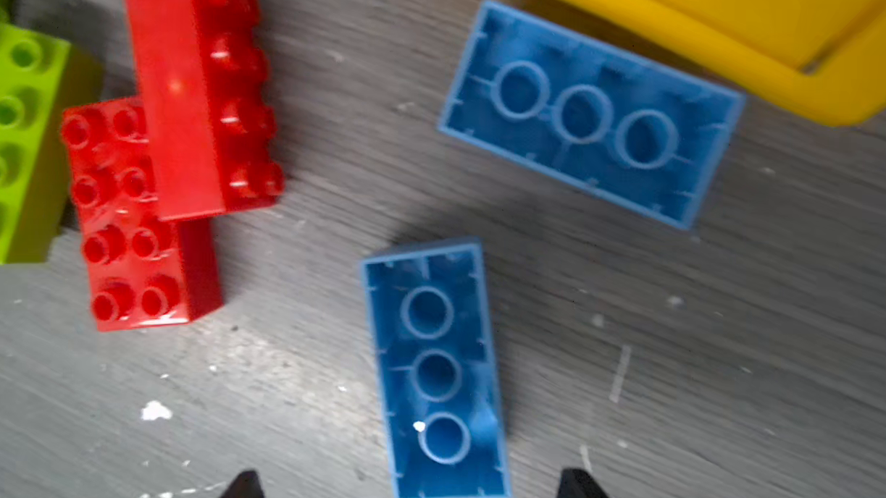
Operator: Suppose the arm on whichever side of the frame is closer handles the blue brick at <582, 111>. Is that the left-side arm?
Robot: No.
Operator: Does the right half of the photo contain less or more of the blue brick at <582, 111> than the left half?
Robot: More.
